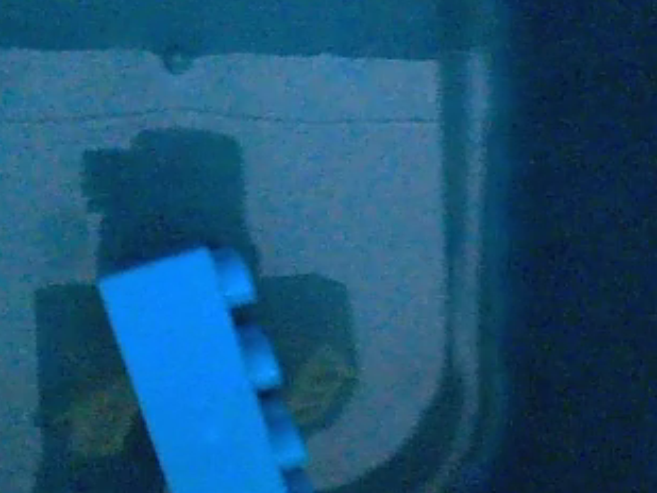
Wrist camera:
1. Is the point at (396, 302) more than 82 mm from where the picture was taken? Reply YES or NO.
YES.
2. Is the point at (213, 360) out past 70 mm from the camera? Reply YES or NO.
YES.
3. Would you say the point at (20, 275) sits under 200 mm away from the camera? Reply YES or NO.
YES.
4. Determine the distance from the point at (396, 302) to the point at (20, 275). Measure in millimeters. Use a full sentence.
distance from the point at (396, 302) to the point at (20, 275) is roughly 77 mm
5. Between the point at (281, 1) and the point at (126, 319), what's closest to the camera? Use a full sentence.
Weighing the point at (281, 1) against the point at (126, 319) for camera distance, the nearer is the point at (126, 319).
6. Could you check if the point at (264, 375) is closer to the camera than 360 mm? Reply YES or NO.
YES.
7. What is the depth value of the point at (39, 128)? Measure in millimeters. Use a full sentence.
Relative to the camera, the point at (39, 128) sits at a depth of 163 mm.
